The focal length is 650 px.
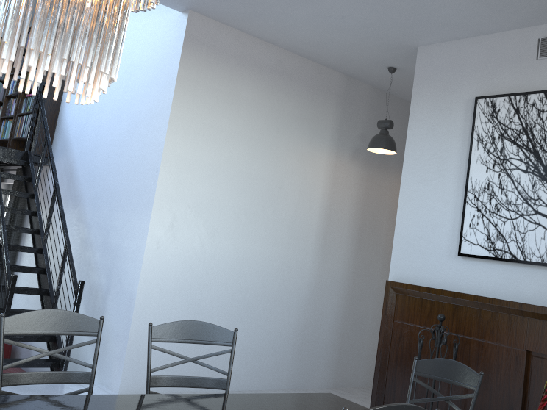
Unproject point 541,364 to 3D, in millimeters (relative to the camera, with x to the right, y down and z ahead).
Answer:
(1822, 1080, 4430)

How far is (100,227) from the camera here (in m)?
6.30

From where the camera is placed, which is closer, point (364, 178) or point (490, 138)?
point (490, 138)

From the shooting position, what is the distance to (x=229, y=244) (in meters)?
6.10

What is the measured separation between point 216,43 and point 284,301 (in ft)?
8.50

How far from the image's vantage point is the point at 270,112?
6.33m

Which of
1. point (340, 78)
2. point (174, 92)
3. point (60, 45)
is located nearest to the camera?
point (60, 45)

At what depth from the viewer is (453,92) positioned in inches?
210

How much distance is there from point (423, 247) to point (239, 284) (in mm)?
1818

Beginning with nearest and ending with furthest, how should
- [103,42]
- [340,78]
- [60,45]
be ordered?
[60,45] → [103,42] → [340,78]

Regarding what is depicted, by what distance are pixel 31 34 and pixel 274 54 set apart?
4679mm

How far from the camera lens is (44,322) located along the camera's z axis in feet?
8.99

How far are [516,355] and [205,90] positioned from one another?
3377 millimetres

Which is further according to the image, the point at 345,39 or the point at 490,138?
the point at 345,39

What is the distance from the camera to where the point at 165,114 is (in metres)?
5.71

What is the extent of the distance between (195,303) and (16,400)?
11.8 ft

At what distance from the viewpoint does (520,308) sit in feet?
14.8

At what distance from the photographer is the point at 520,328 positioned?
14.9ft

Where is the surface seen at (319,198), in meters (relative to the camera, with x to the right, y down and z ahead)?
(0.48, -0.07, 6.79)

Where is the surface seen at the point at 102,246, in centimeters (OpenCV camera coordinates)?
(-158, 38, 619)

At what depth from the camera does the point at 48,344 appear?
236 inches

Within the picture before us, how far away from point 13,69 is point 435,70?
18.5 ft
